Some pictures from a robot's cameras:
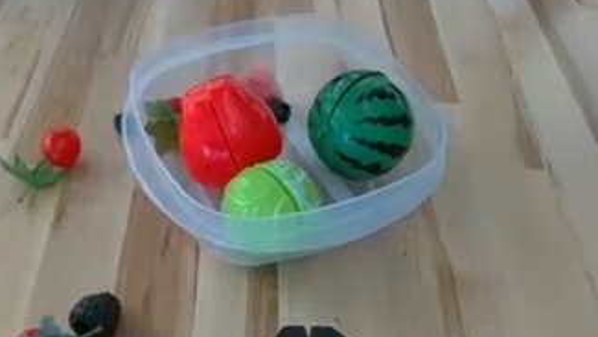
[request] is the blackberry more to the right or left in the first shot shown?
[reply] Left.
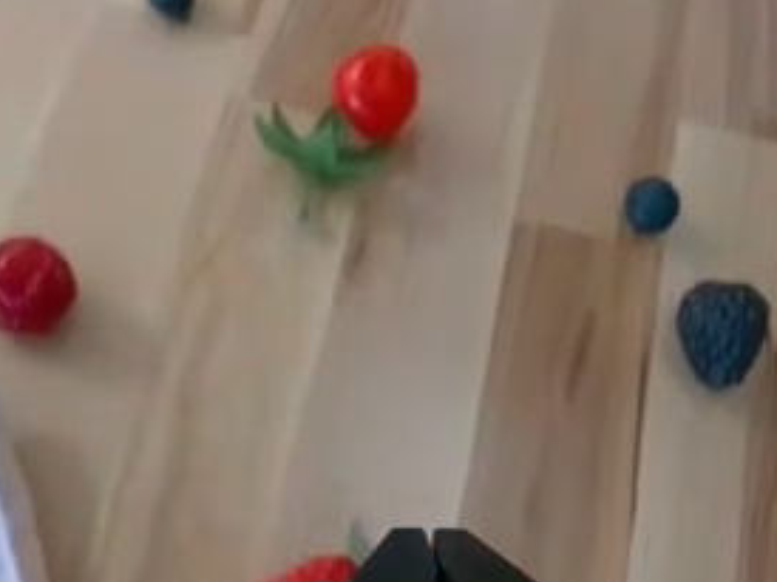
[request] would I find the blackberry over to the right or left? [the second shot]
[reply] Right.
